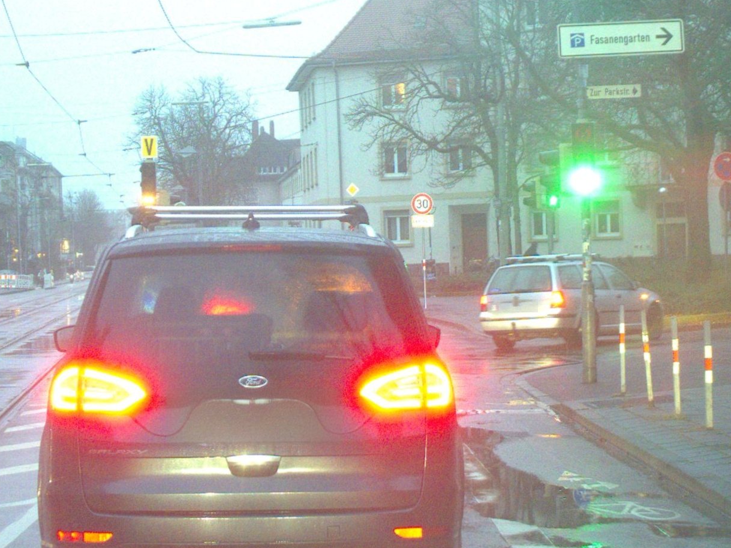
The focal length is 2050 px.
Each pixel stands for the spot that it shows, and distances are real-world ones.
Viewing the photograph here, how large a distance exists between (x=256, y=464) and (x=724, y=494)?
6222mm

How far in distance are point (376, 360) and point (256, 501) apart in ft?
2.37

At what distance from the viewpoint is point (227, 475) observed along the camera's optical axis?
8.02m

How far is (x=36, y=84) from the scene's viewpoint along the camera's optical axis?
36.5m

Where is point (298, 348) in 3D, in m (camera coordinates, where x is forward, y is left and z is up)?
(8.13, 0.26, -0.29)

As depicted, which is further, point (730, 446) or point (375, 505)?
point (730, 446)

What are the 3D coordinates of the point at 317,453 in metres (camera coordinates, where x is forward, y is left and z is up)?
(8.04, 0.19, -0.70)

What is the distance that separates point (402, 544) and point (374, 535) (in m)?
0.13

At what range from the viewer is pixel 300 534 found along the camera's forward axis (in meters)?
8.02

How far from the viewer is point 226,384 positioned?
8.04m

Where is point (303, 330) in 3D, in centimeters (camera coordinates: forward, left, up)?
(811, 25, -22)

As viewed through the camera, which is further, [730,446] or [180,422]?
[730,446]

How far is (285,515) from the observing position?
8.00 meters

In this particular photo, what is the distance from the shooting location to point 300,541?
7984 millimetres

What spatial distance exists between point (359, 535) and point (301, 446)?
416 millimetres

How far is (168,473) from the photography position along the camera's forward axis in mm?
7988

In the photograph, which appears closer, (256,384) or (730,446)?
(256,384)

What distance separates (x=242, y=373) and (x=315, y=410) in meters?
0.32

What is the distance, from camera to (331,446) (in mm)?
8054

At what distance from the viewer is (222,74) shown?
36.4 meters

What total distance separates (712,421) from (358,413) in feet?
32.0
